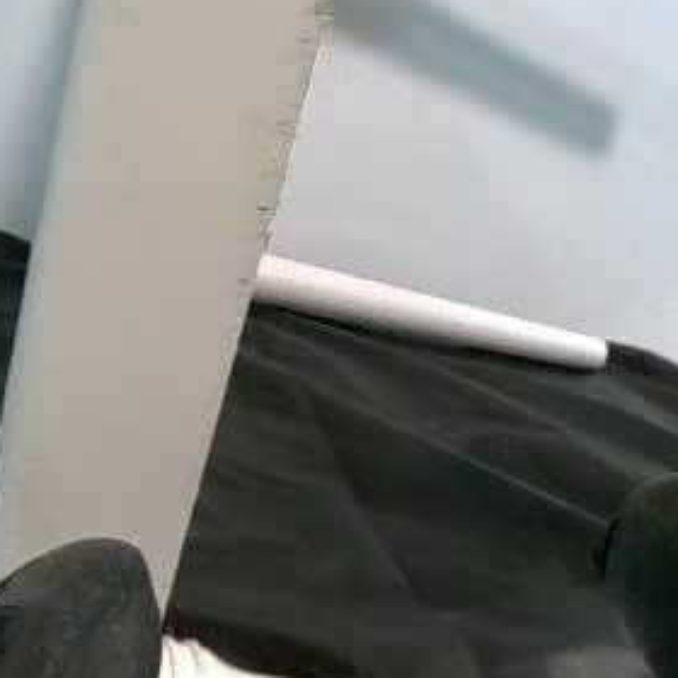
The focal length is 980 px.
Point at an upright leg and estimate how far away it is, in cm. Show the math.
Position in the image: (161, 209)
Edges: (41, 210), (260, 252)
Size in the image = √((260 − 41)² + (252 − 210)²) = 223 px
Physical size ≈ 3.7 cm
Distance = focal length × physical size ÷ size in the image = 980 × 3.7 ÷ 223 = 16.3 cm
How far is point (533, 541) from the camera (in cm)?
42.5
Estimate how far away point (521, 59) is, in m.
0.77
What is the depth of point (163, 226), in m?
0.17
